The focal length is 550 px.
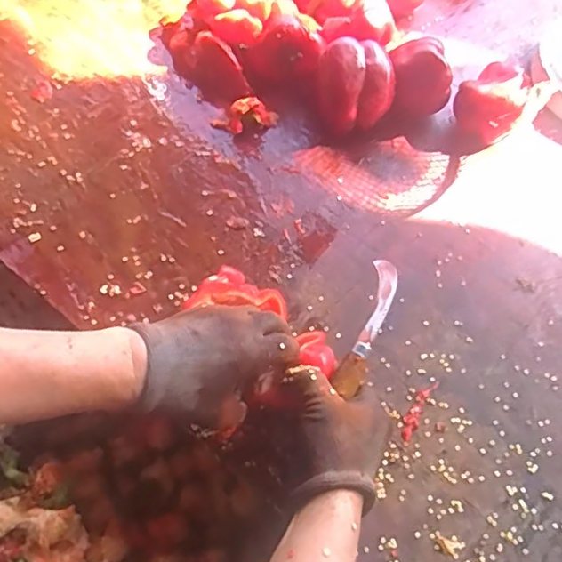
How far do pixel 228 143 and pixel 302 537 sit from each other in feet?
1.481

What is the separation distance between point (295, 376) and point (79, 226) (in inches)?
12.22

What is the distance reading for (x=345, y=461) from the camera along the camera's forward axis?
1.325ft

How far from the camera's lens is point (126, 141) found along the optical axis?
65.5 centimetres

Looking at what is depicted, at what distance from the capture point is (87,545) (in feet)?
1.968

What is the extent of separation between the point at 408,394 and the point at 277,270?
0.592 feet

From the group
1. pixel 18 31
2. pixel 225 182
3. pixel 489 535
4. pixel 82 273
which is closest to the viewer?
pixel 489 535

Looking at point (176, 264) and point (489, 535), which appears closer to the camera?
point (489, 535)

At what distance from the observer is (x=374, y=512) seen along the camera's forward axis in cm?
46.8

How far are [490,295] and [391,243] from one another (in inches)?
4.53

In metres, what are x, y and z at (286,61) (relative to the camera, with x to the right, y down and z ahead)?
(0.007, -0.265, 0.669)

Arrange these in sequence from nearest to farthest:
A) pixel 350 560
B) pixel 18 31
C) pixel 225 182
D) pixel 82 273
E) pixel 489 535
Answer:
1. pixel 350 560
2. pixel 489 535
3. pixel 82 273
4. pixel 225 182
5. pixel 18 31

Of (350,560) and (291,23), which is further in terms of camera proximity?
(291,23)

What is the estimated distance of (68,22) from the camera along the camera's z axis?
0.769 metres

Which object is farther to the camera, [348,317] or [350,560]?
[348,317]

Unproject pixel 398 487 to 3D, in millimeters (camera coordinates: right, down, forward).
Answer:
(102, 179, 479)

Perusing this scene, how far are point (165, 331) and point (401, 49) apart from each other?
0.461 meters

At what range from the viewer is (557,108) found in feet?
2.186

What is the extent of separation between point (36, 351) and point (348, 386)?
0.241 meters

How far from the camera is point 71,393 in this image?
1.231ft

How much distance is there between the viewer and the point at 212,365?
40.7cm

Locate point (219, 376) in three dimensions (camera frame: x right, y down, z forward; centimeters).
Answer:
(-4.6, 7.1, 41.1)

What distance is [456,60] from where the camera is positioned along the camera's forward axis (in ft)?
2.444
